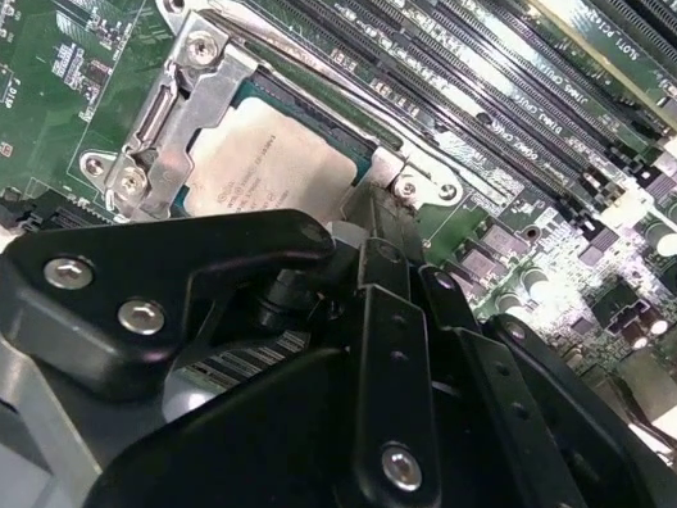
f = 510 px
Find out if the spot at pixel (477, 80) is farther than 2.3in from the camera
=> Yes
Identify the one closer to the camera: the spot at pixel (44, 212) or the spot at pixel (49, 354).
=> spot at pixel (49, 354)
Distance of the spot at pixel (21, 411) from the lens, in inches?
=> 2.8
Depth check: which is nearer the camera, the spot at pixel (146, 414) or the spot at pixel (626, 96)?
=> spot at pixel (146, 414)
What is the depth value of the spot at pixel (555, 449), in inches?
=> 3.1
